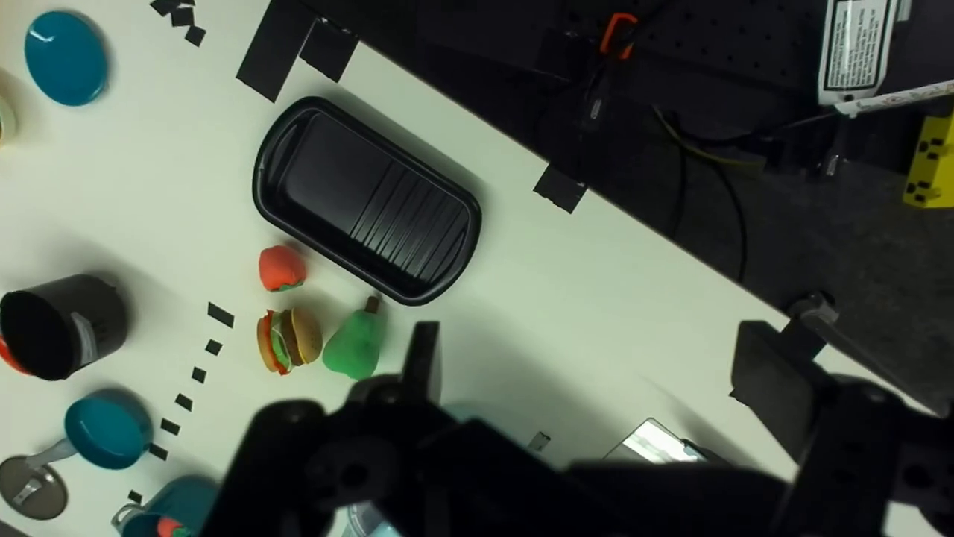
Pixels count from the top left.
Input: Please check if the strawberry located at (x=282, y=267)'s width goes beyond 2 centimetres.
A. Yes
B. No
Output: A. Yes
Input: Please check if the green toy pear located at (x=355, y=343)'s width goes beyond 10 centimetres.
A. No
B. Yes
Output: A. No
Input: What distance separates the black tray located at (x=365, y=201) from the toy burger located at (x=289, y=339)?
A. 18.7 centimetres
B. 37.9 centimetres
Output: A. 18.7 centimetres
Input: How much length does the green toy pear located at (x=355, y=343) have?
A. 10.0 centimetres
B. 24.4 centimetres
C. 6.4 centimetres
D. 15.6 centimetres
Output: A. 10.0 centimetres
